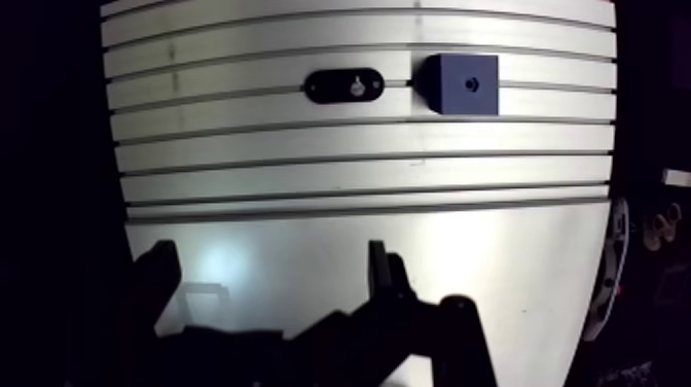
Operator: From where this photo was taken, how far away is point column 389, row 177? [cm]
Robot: 54.9
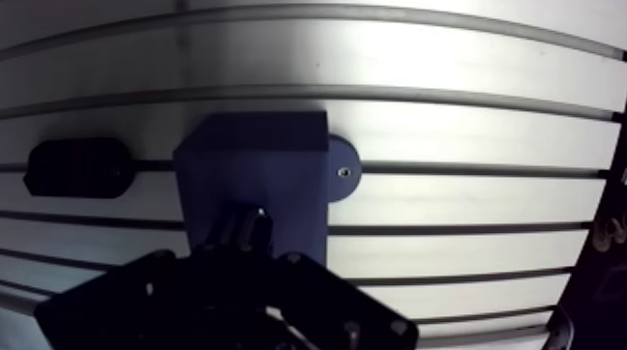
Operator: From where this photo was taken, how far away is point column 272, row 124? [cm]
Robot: 20.6
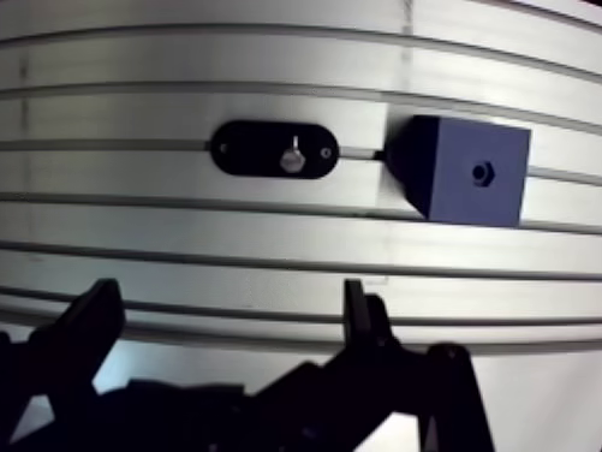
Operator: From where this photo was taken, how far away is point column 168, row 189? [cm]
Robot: 38.6
